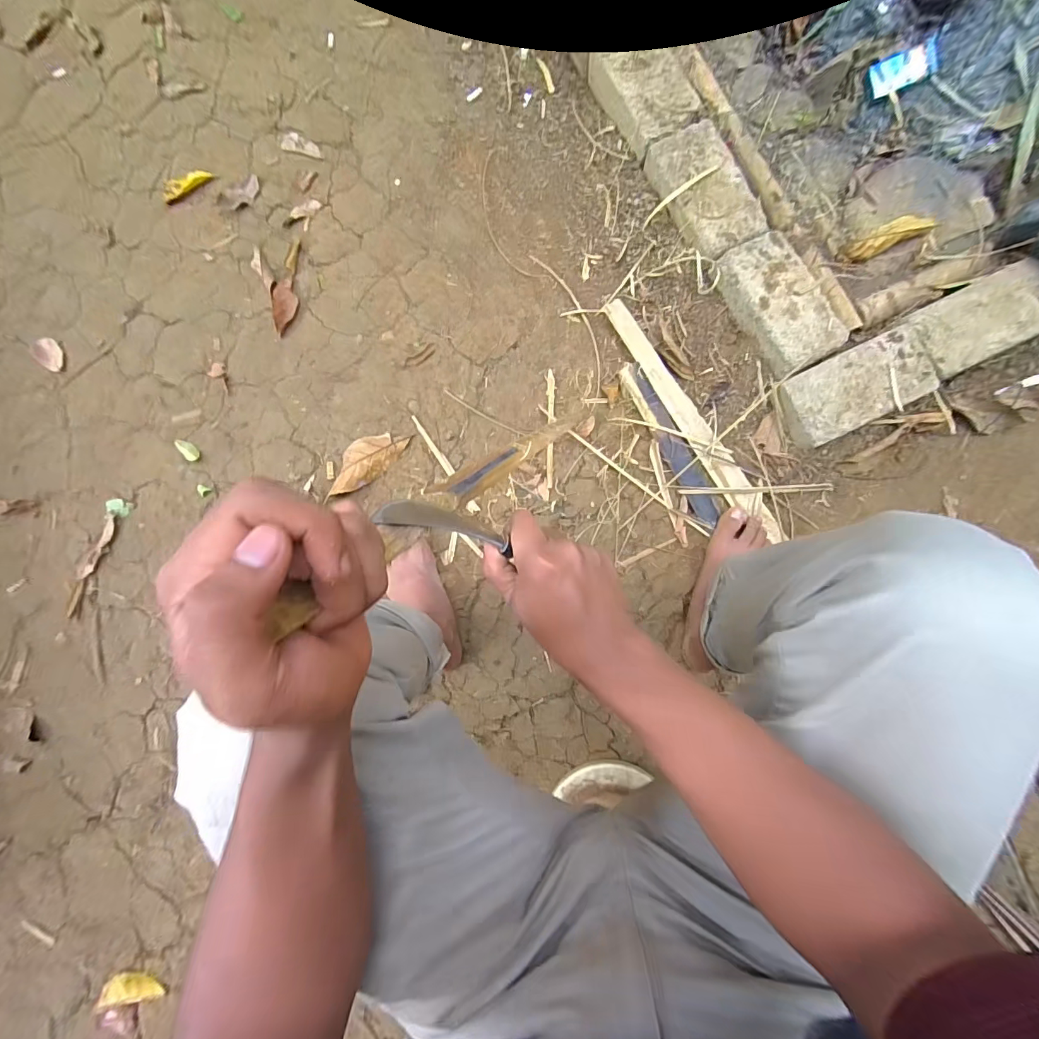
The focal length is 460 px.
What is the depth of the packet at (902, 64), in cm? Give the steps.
Opposite edges: (868, 85), (937, 52)
Actual span ≈ 13.4 cm
Span in pixels = √((937 - 868)² + (85 - 52)²) = 76 px
Distance from the camera = focal length · actual span / span in pixels = 460 · 13.4 / 76 = 81.1 cm
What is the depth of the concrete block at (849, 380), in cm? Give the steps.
Opposite edges: (784, 423), (927, 356)
Actual span ≈ 23.7 cm
Span in pixels = √((927 - 784)² + (423 - 356)²) = 158 px
Distance from the camera = focal length · actual span / span in pixels = 460 · 23.7 / 158 = 69.0 cm
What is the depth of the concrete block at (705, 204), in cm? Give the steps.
Opposite edges: (671, 134), (735, 246)
Actual span ≈ 20.7 cm
Span in pixels = √((735 - 671)² + (246 - 134)²) = 129 px
Distance from the camera = focal length · actual span / span in pixels = 460 · 20.7 / 129 = 73.8 cm
